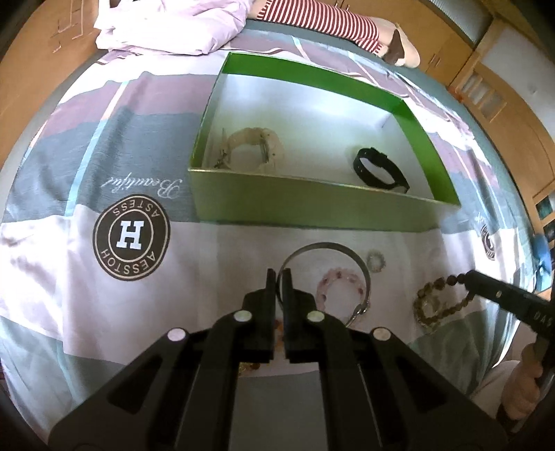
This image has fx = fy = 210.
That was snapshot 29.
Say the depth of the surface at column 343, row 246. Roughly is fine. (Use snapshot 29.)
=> About 20 centimeters from the camera.
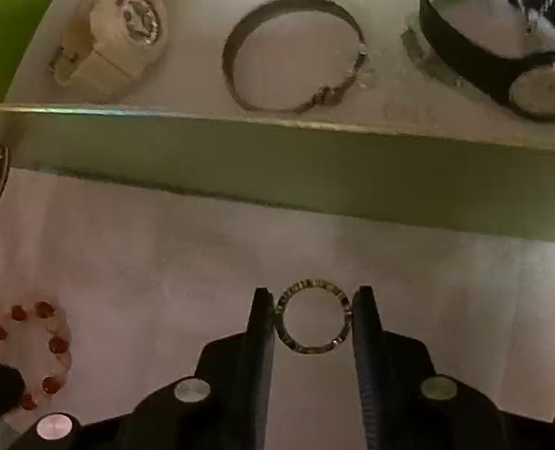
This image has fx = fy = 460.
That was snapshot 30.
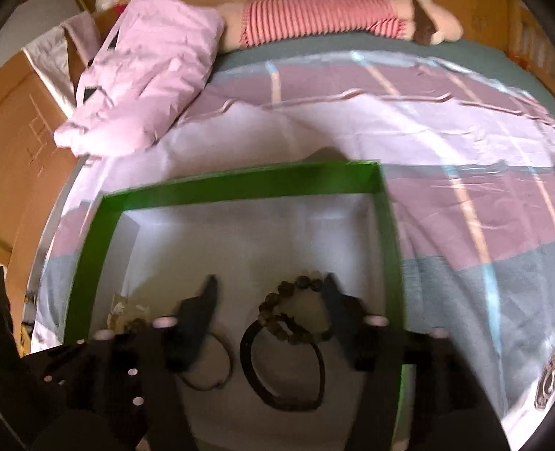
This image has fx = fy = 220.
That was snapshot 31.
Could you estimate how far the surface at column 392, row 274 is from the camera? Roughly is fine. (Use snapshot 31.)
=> Approximately 11 centimeters.
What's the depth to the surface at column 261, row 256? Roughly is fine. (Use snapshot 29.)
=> 18 centimeters.
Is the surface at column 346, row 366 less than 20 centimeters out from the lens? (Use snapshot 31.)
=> yes
